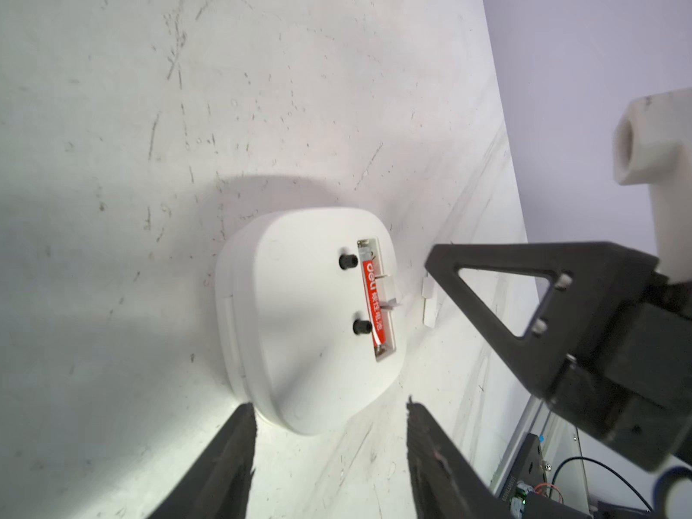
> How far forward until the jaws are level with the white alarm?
About 3.2 centimeters
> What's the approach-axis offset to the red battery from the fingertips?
About 6.0 centimeters
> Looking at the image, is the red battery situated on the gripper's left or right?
Right
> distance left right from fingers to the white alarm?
Left by 1.4 centimeters
